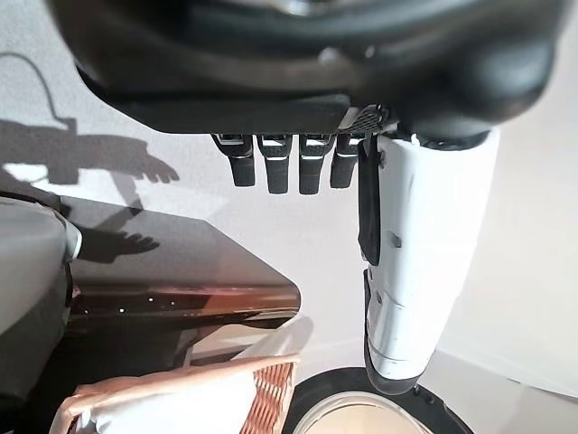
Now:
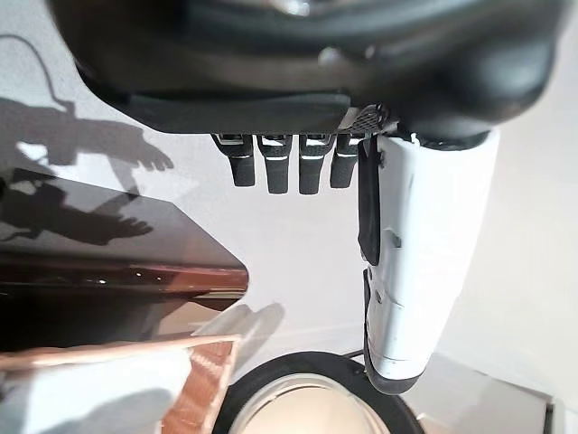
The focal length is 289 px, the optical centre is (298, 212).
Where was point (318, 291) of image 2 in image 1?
[344, 303]
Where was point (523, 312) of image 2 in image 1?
[553, 315]
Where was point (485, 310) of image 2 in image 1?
[513, 315]
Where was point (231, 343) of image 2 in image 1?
[291, 364]
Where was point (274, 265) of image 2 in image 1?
[301, 279]
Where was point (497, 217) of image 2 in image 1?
[519, 220]
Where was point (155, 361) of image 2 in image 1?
[225, 387]
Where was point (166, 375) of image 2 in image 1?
[234, 401]
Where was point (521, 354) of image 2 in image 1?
[554, 359]
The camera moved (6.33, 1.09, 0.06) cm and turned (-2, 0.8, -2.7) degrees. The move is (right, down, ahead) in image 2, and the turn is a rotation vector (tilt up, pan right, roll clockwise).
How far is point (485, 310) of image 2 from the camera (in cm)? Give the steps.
Same point in image 1: (513, 315)
Lens distortion: small
Corrected for the turn = (513, 315) rotated by (2, -0.8, 2.7) degrees = (500, 312)
Shift in x = 500 - 485 = 15 px
Pixels from centre = 500 - 298 = 202 px
Depth = (focal length × move right - pixels from centre × move ahead) / shift = (289 × 6.33 - 202 × 0.06) / 15 = (1829.37 - 12.12) / 15 = 1817.25 / 15 = 121.2 cm
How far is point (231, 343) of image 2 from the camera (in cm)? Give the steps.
Same point in image 1: (291, 364)
Lens distortion: small
Corrected for the turn = (291, 364) rotated by (2, -0.8, 2.7) degrees = (280, 351)
Shift in x = 280 - 231 = 49 px
Pixels from centre = 280 - 298 = -18 px
Depth = (focal length × move right - pixels from centre × move ahead) / shift = (289 × 6.33 - (-18) × 0.06) / 49 = (1829.37 - (-1.08)) / 49 = 1830.45 / 49 = 37.4 cm
